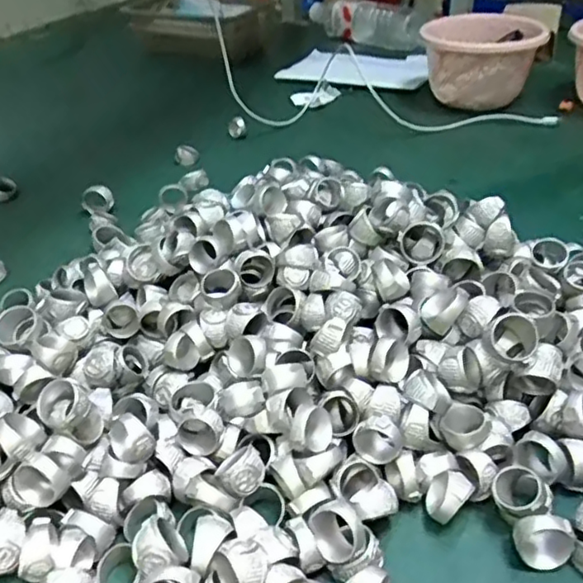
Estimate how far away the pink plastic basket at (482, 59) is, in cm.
81.8
